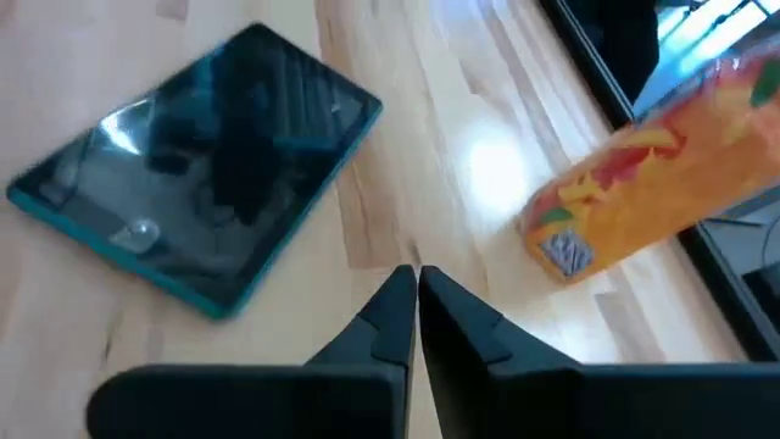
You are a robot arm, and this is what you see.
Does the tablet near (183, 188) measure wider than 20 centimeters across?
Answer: no
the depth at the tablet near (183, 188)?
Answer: approx. 0.200 meters
